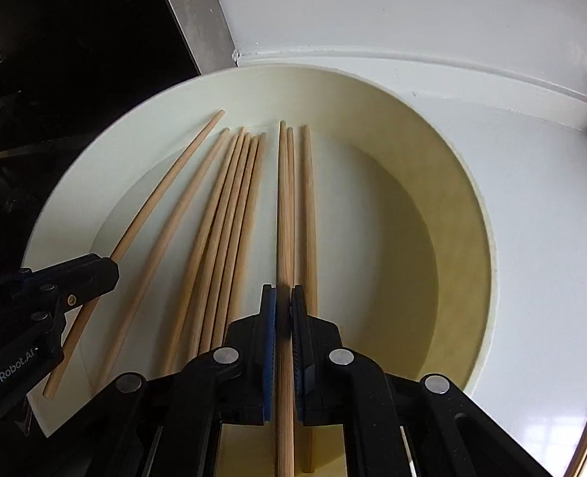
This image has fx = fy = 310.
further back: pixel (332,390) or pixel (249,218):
pixel (249,218)
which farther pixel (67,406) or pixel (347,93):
pixel (347,93)
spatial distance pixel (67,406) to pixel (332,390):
168 millimeters
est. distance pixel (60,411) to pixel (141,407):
131 millimeters
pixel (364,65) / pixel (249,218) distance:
200 millimeters
